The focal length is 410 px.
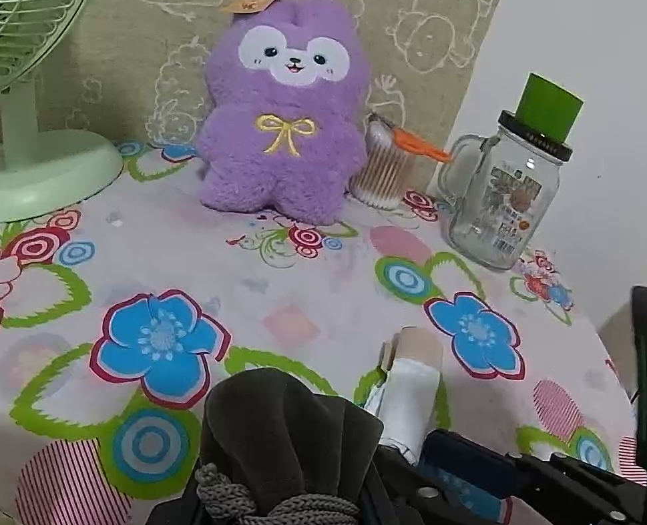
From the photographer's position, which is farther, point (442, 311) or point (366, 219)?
point (366, 219)

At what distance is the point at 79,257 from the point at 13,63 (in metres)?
0.15

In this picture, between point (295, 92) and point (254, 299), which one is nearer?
point (254, 299)

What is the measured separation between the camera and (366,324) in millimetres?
258

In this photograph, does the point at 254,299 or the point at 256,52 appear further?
the point at 256,52

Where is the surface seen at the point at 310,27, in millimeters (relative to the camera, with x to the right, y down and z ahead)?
(-6, -215, 326)

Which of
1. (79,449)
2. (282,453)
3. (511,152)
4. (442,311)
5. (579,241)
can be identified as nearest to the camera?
(282,453)

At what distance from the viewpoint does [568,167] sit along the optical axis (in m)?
0.46

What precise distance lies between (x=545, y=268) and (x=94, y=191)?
1.518 ft

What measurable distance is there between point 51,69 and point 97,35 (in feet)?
0.22

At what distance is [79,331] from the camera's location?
19.4 cm

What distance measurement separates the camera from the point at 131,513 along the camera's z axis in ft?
0.41

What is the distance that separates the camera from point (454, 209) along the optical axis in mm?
379

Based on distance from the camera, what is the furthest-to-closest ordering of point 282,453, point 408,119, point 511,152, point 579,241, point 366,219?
point 579,241 → point 408,119 → point 366,219 → point 511,152 → point 282,453

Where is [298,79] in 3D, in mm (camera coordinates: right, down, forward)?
(-16, -147, 303)

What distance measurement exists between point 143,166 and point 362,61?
0.738 feet

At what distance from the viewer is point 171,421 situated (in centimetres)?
16.7

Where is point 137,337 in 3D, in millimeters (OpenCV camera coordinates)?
(-100, 37, 202)

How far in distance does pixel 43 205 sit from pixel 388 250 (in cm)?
28.5

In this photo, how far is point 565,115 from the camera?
0.961 feet

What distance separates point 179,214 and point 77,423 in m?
0.19

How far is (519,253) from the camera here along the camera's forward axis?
35.7 centimetres

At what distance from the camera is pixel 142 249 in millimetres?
264
